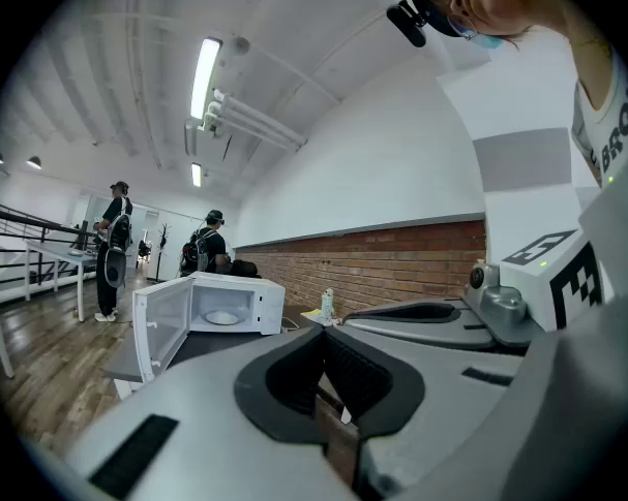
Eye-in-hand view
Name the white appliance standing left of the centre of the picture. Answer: A microwave oven.
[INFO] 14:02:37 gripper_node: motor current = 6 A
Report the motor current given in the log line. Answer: The logged motor current is 6 A.
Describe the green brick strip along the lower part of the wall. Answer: The bricks are reddish-brown, not green.
Looking at this photo, what's the depth of the surface at x=455, y=254 (inches)? Leave out the unit. Answer: 24.4
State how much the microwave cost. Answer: Can't tell from the photo.
Estimate the distance that separates the surface at x=303, y=222 and the plate at x=222, y=319. (in inches) Leave out the unit. Answer: 43.9
